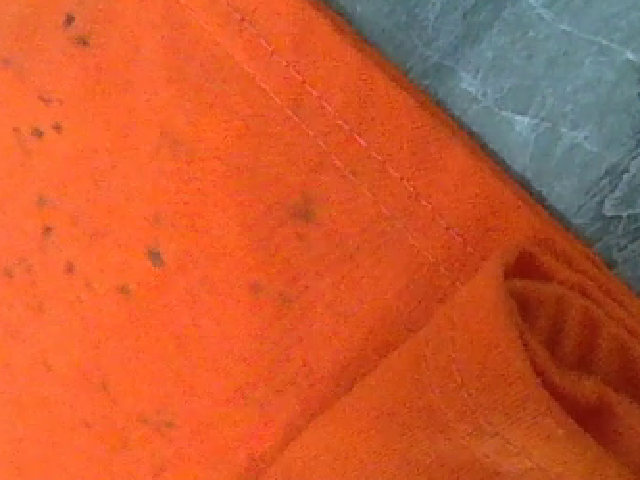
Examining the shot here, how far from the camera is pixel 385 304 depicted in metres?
0.131

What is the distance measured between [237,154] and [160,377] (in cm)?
5.1

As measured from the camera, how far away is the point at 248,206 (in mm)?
141

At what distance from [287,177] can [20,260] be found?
73mm

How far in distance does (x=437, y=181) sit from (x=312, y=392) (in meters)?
0.047

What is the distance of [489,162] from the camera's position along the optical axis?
11.8cm

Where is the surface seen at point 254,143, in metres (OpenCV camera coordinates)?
(-0.012, -0.017, 0.138)

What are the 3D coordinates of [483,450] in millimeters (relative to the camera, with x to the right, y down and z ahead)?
(24, 31, 106)

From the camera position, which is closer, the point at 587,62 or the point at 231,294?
the point at 587,62

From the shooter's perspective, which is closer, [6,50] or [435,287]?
[435,287]

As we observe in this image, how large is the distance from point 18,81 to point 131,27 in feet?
0.108

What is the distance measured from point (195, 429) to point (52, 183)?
60mm

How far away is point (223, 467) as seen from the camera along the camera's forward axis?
0.155m

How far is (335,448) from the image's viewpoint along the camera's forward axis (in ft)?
0.421

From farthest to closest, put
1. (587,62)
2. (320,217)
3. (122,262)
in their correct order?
(122,262) → (320,217) → (587,62)

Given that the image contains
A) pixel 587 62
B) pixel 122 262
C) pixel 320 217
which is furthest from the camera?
pixel 122 262

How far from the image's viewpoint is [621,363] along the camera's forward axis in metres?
0.102

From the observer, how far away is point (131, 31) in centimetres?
14.8

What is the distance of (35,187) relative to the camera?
166mm

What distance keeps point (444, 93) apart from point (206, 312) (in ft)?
0.210

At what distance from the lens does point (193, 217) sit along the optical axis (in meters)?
0.148

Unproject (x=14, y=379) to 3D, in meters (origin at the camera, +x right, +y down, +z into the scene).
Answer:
(-0.072, 0.033, 0.181)

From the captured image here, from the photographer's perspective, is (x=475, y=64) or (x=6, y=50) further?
(x=6, y=50)
